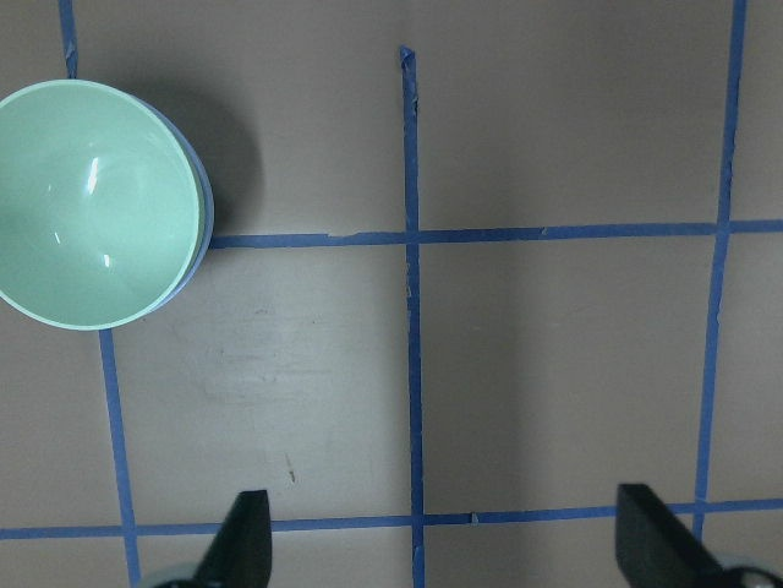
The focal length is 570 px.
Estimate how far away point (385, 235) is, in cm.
47.1
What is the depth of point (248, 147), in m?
0.453
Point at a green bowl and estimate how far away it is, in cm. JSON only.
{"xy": [91, 202], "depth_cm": 44.1}
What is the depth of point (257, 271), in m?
0.471
